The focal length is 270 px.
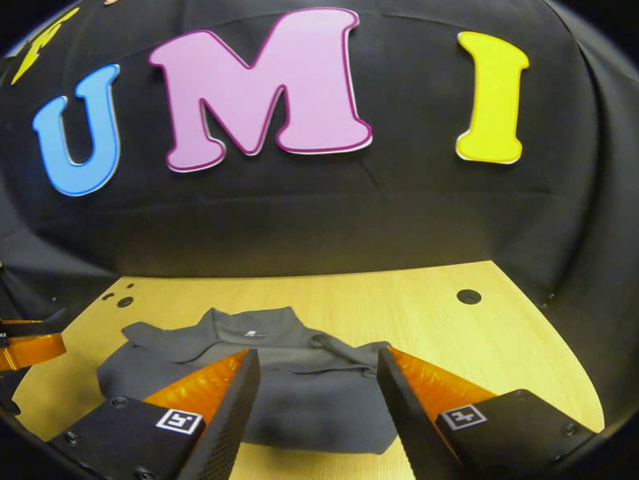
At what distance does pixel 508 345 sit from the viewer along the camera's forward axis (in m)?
0.322

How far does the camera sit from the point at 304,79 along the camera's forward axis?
323 mm

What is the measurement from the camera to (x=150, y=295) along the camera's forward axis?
1.859 ft

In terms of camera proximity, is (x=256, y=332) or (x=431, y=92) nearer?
(x=431, y=92)

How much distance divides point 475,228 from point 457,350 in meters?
0.309

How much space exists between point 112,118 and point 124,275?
1.716 ft

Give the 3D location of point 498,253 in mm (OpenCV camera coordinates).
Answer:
(458, 36, 556)

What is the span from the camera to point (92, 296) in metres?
0.576

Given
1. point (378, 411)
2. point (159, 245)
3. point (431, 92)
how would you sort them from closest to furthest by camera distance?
point (378, 411) → point (431, 92) → point (159, 245)

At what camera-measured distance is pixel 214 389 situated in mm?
95

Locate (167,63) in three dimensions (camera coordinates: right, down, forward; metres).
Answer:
(-0.251, -0.338, 0.282)

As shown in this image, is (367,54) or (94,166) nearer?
(367,54)

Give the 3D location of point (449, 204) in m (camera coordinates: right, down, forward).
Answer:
(0.258, -0.079, 0.469)

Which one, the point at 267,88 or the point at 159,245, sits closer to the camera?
the point at 267,88

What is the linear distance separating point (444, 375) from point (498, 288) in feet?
1.650

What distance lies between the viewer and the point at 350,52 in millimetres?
295

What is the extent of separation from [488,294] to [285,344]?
424 millimetres

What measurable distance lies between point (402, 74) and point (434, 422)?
0.452 meters

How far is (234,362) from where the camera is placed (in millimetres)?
127

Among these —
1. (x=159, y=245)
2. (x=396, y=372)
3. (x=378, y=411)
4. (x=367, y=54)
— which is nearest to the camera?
(x=396, y=372)

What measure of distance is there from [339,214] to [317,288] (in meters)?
0.195

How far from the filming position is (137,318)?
1.590 feet

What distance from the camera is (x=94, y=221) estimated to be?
0.477m
